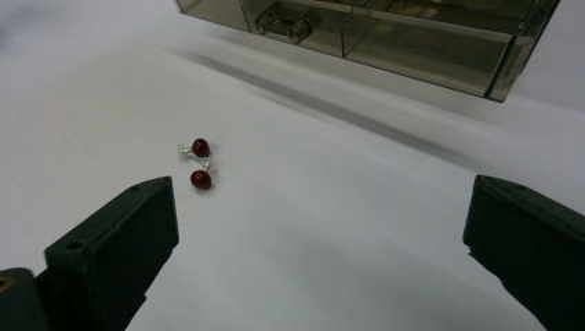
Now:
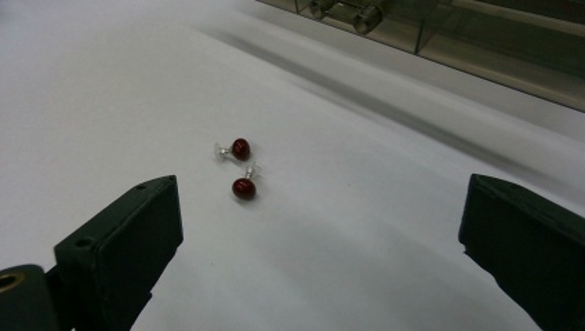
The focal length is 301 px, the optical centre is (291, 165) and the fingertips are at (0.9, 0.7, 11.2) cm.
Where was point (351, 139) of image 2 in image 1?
[297, 135]
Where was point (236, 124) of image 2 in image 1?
[199, 128]
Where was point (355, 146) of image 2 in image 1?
[300, 140]
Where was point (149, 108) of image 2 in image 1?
[125, 120]
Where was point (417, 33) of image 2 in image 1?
[340, 39]
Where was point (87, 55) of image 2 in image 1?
[74, 80]
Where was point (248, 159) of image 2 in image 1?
[206, 155]
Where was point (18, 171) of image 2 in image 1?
[7, 179]
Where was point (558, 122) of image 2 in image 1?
[481, 111]
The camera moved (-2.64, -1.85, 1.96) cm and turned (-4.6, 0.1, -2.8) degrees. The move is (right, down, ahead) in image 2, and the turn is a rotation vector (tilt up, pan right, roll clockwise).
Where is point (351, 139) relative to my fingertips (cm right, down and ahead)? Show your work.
Match in image 1: (297, 135)
Lens distortion: small
With the camera's turn undone = (297, 135) rotated by (4.6, -0.1, 2.8) degrees = (299, 111)
Shift in x = 299 - 351 = -52 px
Pixels from centre = 299 - 291 = 8 px
Depth = (focal length * move right - pixels from centre * move ahead) / shift = (301 * (-2.64) - 8 * 1.96) / (-52) = (-794.64 - 15.68) / (-52) = -810.32 / (-52) = 15.6 cm
Right of the camera = (x - centre x) * depth / focal length = (351 - 291) * 15.6 / 301 = 3.1 cm
Down from the camera = (y - centre y) * depth / focal length = (139 - 165) * 15.6 / 301 = -1.3 cm
Offset = (right, down, depth) - fingertips = (3.1, -1.3, 15.6) - (0.9, 0.7, 11.2) = (2.2, -2.0, 4.4) cm
Between the fingers? no
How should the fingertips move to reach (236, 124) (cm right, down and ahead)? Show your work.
Match in image 1: (199, 128)
Lens distortion: small
With the camera's turn undone = (199, 128) rotated by (4.6, -0.1, 2.8) degrees = (200, 99)
Shift in x = 200 - 236 = -36 px
Pixels from centre = 200 - 291 = -91 px
Depth = (focal length * move right - pixels from centre * move ahead) / shift = (301 * (-2.64) - (-91) * 1.96) / (-36) = (-794.64 - (-178.36)) / (-36) = -616.28 / (-36) = 17.1 cm
Right of the camera = (x - centre x) * depth / focal length = (236 - 291) * 17.1 / 301 = -3.1 cm
Down from the camera = (y - centre y) * depth / focal length = (124 - 165) * 17.1 / 301 = -2.3 cm
Offset = (right, down, depth) - fingertips = (-3.1, -2.3, 17.1) - (0.9, 0.7, 11.2) = (-4.0, -3.0, 5.9) cm
Between the fingers? no
